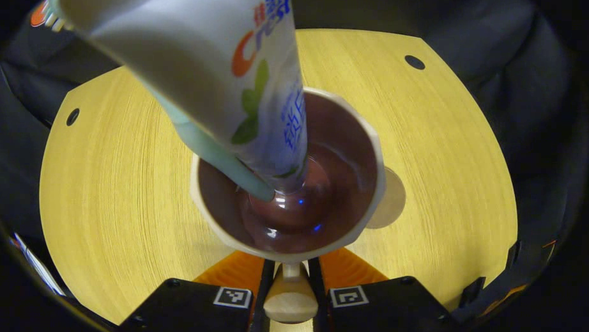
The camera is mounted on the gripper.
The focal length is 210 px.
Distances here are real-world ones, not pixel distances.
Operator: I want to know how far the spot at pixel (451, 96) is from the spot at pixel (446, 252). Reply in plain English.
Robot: My estimate is 337 mm.
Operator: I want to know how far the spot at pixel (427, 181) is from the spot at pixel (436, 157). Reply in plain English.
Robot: My estimate is 53 mm.
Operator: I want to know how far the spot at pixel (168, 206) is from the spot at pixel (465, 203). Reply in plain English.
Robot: My estimate is 472 mm.
